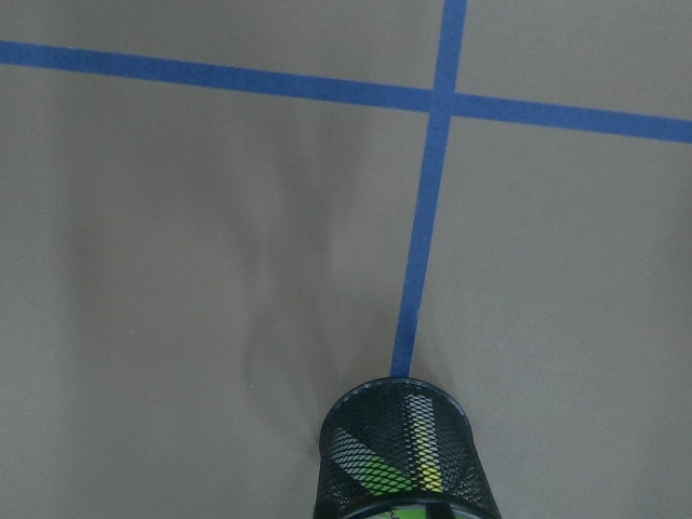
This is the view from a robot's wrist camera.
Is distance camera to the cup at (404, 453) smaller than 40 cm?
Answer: yes
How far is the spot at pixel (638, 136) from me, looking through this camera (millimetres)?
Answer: 230
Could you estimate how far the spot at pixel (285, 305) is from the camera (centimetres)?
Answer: 25.5
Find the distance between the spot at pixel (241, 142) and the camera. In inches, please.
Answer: 9.3
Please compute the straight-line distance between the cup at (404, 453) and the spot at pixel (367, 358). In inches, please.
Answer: 2.2
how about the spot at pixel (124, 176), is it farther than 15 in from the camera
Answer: no
